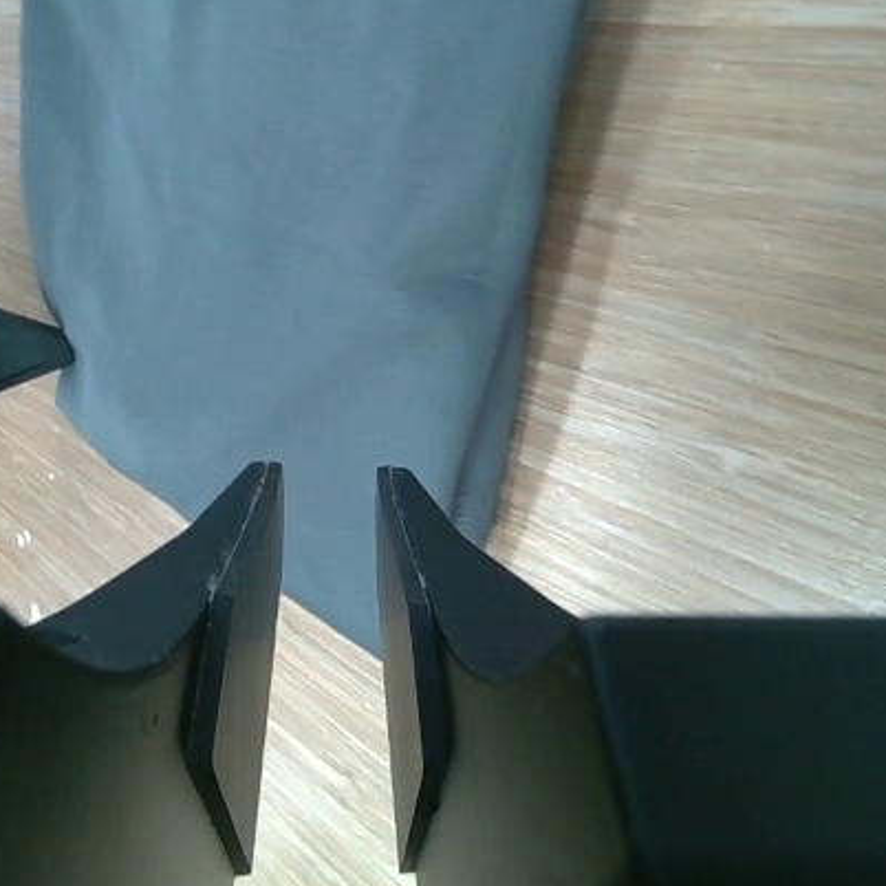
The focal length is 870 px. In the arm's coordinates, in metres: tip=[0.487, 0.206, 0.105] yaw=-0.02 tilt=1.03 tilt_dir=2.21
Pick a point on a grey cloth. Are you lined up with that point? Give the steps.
Grey cloth: at (296, 71)
Where the gripper would land if lowered straight down: (583, 421)
Offset right in the image ≈ -0.081 m
Offset up in the image ≈ 0.090 m
Image right, in the arm's axes = (cos(yaw), sin(yaw)) = (cos(-0.02), sin(-0.02)) = (1.000, -0.020)
Image up, in the arm's axes = (-sin(yaw), cos(yaw)) = (0.020, 1.000)
Move = offset right × image right + offset up × image up = -0.081 × (1.000, -0.020) + 0.090 × (0.020, 1.000) = (-0.079, 0.092) m
Target = tip + move = (0.487, 0.206) + (-0.079, 0.092) = (0.408, 0.298) m
Distance to move = √((-0.079)² + 0.092²) = 0.121 m
Lined up (within 0.02 m)? 0.121 ≥ 0.02, so no
